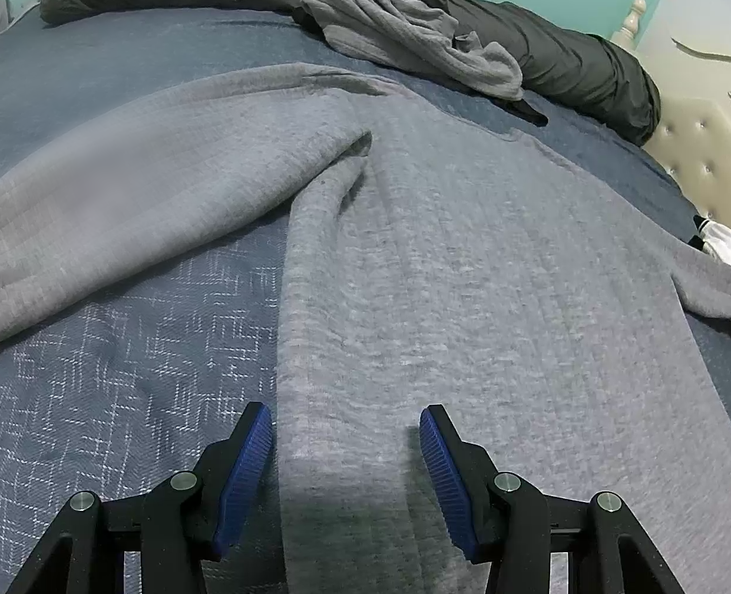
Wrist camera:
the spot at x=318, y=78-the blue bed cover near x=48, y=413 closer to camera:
The blue bed cover near x=48, y=413.
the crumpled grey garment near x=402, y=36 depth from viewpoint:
441 millimetres.
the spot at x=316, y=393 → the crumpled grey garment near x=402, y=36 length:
536 millimetres.
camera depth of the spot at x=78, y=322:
123 millimetres.
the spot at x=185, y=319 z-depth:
146 millimetres.
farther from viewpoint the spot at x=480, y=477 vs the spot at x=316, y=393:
The spot at x=316, y=393.
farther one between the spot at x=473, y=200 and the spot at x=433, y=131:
The spot at x=433, y=131.
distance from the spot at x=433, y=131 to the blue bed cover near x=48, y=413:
364 millimetres.
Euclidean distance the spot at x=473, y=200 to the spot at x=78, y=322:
267 millimetres.
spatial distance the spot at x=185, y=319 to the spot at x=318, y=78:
274 millimetres.
